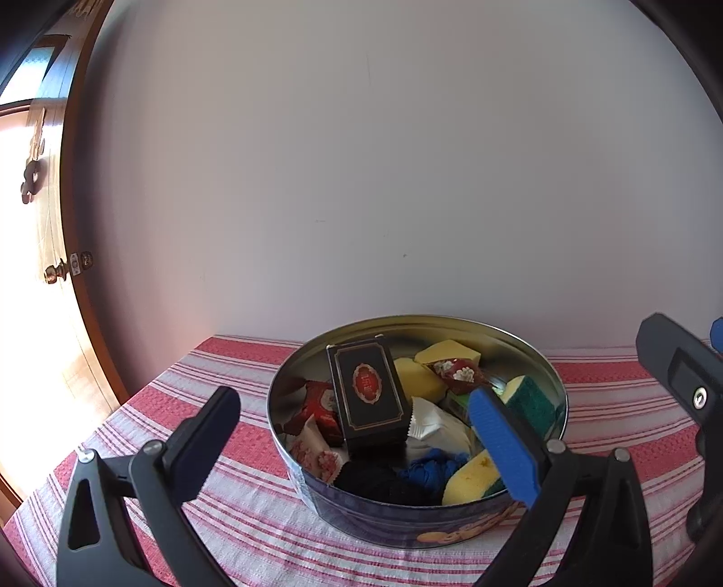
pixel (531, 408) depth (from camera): 0.180 metres.
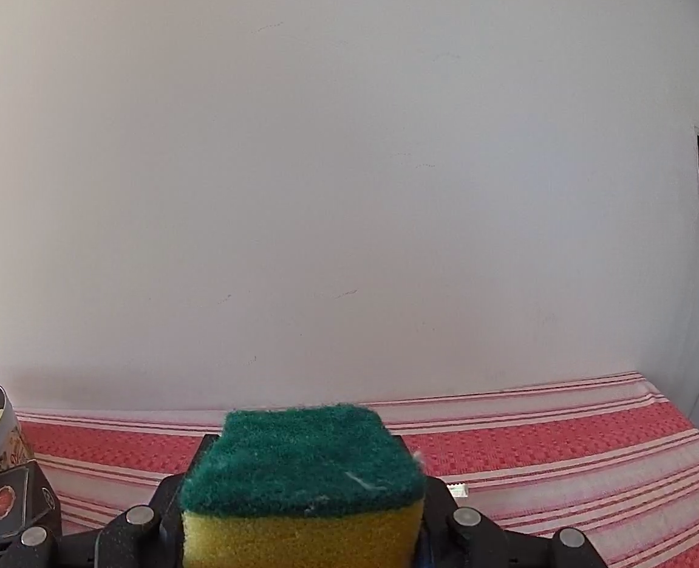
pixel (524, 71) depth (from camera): 0.273 metres.
